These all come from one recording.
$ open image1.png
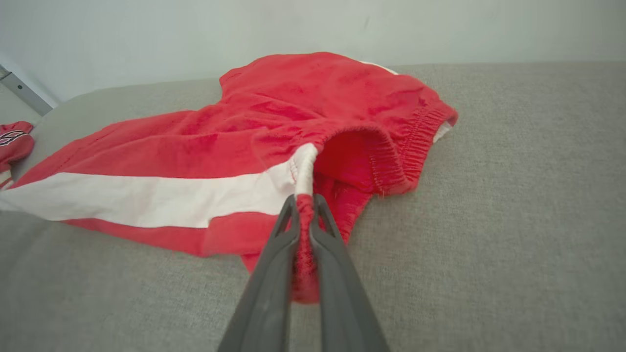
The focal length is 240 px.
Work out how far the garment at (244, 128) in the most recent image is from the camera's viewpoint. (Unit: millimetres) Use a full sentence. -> The depth of the garment at (244, 128) in the most recent image is 188 millimetres.
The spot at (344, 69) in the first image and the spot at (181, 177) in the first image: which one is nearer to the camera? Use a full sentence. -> Between the spot at (344, 69) in the first image and the spot at (181, 177) in the first image, the one more in the foreground is the spot at (181, 177) in the first image.
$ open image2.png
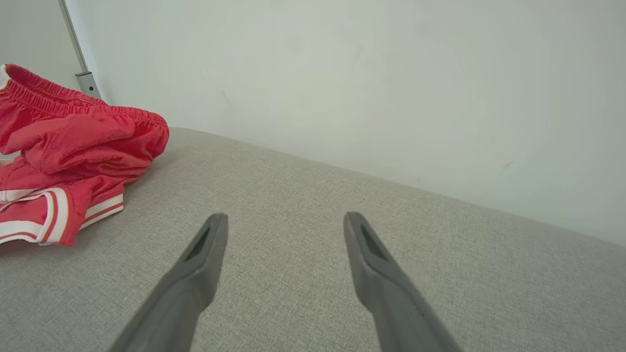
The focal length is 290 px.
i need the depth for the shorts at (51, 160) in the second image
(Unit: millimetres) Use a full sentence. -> The distance from the camera to the shorts at (51, 160) in the second image is 250 millimetres.
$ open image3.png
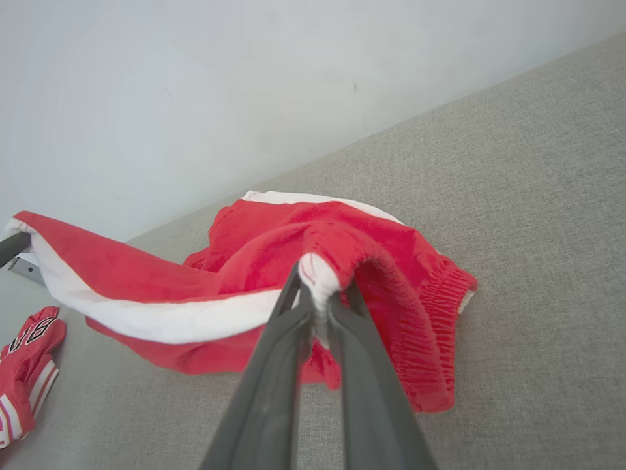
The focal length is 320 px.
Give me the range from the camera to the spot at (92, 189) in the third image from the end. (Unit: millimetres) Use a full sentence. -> The camera sees the spot at (92, 189) in the third image from the end at a depth of 169 millimetres.
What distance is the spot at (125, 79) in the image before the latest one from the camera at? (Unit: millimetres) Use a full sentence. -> The distance from the camera to the spot at (125, 79) in the image before the latest one is 781 millimetres.
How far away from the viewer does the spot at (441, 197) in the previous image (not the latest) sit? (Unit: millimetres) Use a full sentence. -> The distance from the camera to the spot at (441, 197) in the previous image (not the latest) is 360 millimetres.
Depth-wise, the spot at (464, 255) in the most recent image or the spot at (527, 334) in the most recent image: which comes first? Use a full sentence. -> Out of the spot at (464, 255) in the most recent image and the spot at (527, 334) in the most recent image, closest to the camera is the spot at (527, 334) in the most recent image.
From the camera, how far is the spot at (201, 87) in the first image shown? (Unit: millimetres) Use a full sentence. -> The camera is separated from the spot at (201, 87) in the first image shown by 321 millimetres.
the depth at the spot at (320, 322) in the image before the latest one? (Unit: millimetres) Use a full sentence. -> The camera is separated from the spot at (320, 322) in the image before the latest one by 198 millimetres.
